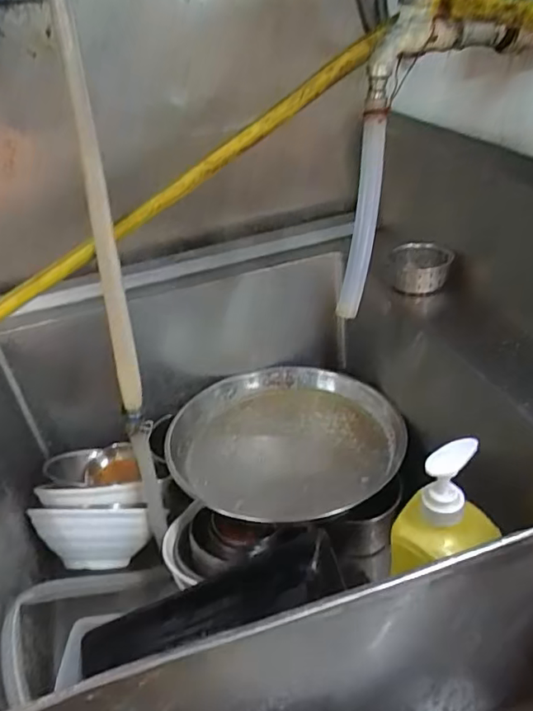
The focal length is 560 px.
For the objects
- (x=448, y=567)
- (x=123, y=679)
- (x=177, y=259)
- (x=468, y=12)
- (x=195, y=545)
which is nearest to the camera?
(x=123, y=679)

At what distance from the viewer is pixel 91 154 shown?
47.7 centimetres

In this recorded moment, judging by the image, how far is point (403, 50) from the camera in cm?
48.2

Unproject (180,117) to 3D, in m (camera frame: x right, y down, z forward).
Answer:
(-0.124, -0.342, 0.809)

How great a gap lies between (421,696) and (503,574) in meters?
0.16

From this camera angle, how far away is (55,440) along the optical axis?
0.85 metres

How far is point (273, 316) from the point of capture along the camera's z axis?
2.739 feet

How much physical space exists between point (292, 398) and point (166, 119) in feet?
1.48

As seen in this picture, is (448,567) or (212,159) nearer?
(448,567)

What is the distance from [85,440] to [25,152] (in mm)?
413

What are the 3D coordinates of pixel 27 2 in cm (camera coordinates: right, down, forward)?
(-26.7, -39.4, 62.8)

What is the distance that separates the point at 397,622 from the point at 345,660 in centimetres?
5.0

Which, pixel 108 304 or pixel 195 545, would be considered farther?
pixel 195 545

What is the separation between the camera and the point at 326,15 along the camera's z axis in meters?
0.91

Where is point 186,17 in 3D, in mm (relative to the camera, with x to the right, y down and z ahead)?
(-105, -444, 739)

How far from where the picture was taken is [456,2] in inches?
18.29

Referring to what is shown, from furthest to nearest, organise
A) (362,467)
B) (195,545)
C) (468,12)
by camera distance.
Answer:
1. (362,467)
2. (195,545)
3. (468,12)

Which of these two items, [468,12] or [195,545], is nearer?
[468,12]

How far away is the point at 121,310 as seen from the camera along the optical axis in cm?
57.3

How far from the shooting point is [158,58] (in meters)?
0.77

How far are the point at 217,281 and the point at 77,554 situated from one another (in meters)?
0.40

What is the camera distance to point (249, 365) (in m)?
0.90

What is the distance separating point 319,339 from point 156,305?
10.03 inches
